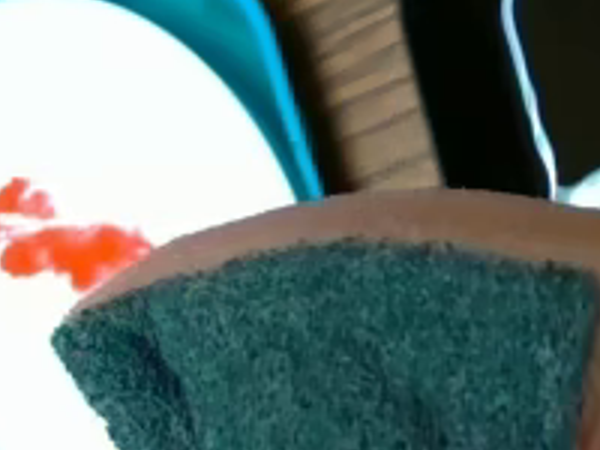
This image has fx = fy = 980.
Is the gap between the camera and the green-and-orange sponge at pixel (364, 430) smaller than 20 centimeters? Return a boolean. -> True
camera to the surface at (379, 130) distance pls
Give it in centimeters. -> Looks like 26.4 centimeters.
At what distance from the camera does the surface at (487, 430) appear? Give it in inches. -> Looks like 3.4 inches.
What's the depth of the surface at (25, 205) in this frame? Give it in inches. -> 13.0 inches from the camera.
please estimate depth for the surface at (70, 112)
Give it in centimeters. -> 31.3 centimeters.
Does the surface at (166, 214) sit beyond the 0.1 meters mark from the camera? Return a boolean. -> True
